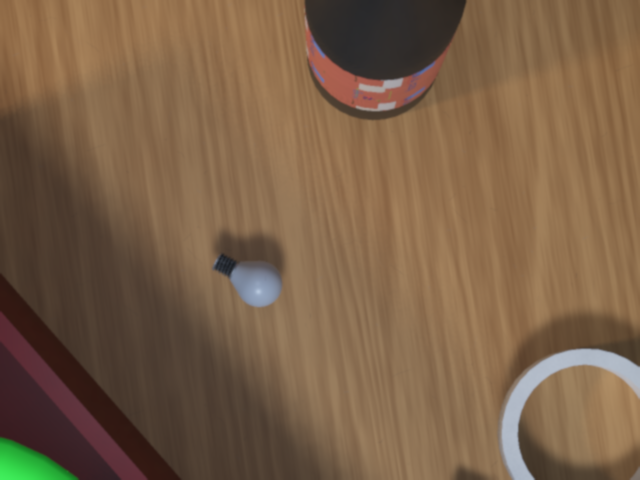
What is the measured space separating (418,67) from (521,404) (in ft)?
0.74

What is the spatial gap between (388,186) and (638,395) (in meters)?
0.18

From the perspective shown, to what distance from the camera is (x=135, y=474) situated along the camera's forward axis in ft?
2.91

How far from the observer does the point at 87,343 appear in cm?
101.1

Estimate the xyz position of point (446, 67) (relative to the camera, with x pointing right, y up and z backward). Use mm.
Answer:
(72, 98, -1021)

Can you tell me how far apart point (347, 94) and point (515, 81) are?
4.93 inches

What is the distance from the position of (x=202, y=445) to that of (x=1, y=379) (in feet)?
0.39

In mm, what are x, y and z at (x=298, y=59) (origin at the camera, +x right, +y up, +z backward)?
(-12, 102, -1021)

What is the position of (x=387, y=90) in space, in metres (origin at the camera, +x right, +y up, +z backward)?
(0.034, 0.075, -0.903)

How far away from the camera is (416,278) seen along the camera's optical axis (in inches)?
39.89

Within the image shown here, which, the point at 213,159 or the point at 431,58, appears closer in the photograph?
the point at 431,58

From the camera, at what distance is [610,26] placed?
1.02 m

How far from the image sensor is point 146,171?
3.336ft

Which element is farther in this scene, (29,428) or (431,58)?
(29,428)

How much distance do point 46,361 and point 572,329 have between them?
0.30 metres

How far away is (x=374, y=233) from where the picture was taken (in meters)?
1.01

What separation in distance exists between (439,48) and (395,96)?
9.9cm

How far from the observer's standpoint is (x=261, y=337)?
101.1 cm

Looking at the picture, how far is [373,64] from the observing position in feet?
2.73

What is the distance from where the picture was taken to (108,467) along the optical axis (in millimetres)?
1004

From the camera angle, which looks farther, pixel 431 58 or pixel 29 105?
pixel 29 105
